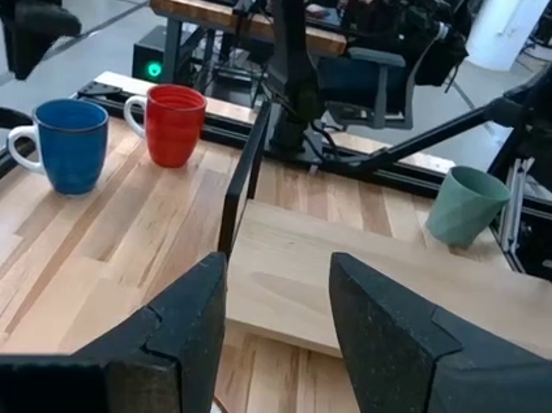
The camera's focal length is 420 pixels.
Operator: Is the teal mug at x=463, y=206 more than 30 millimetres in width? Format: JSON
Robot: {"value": true}
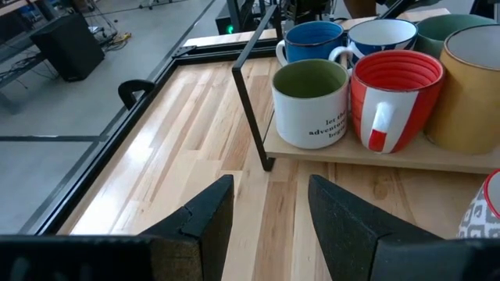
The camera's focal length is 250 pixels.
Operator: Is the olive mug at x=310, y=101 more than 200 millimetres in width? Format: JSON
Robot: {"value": false}
